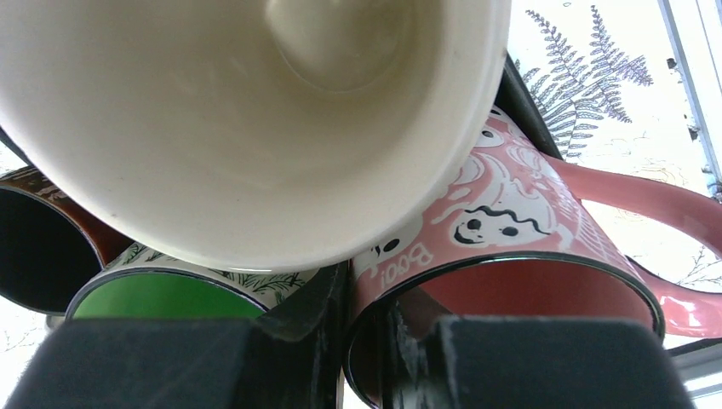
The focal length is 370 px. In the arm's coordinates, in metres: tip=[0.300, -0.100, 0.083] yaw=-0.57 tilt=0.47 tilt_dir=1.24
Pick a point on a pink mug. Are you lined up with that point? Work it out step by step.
Pink mug: pixel (511, 247)
Spot straight below the gripper: (378, 191)
Gap right in the picture ≈ 0.040 m
Gap up in the picture ≈ 0.035 m, ignoring height (the point only appears below the landing spot because of the viewpoint)
Picture right, in the arm's axes = (cos(yaw), sin(yaw)) = (cos(-0.57), sin(-0.57)) = (0.842, -0.540)
Picture up, in the arm's axes = (-sin(yaw), cos(yaw)) = (0.540, 0.842)
Move = gap right × picture right + gap up × picture up = 0.040 × (0.842, -0.540) + 0.035 × (0.540, 0.842) = (0.053, 0.008) m
New position = tip + move = (0.300, -0.100) + (0.053, 0.008) = (0.353, -0.092) m
Length of the move = √(0.053² + 0.008²) = 0.054 m
Lined up (within 0.02 m)? 0.054 ≥ 0.02, so no
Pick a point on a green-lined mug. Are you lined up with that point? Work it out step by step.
Green-lined mug: pixel (170, 294)
Spot straight below the gripper: (378, 191)
Gap right in the picture ≈ -0.060 m
Gap up in the picture ≈ 0.002 m
Picture right, in the arm's axes = (cos(yaw), sin(yaw)) = (cos(-0.57), sin(-0.57)) = (0.842, -0.540)
Picture up, in the arm's axes = (-sin(yaw), cos(yaw)) = (0.540, 0.842)
Move = gap right × picture right + gap up × picture up = -0.060 × (0.842, -0.540) + 0.002 × (0.540, 0.842) = (-0.049, 0.034) m
New position = tip + move = (0.300, -0.100) + (-0.049, 0.034) = (0.251, -0.066) m
Length of the move = √((-0.049)² + 0.034²) = 0.060 m
Lined up (within 0.02 m)? 0.060 ≥ 0.02, so no
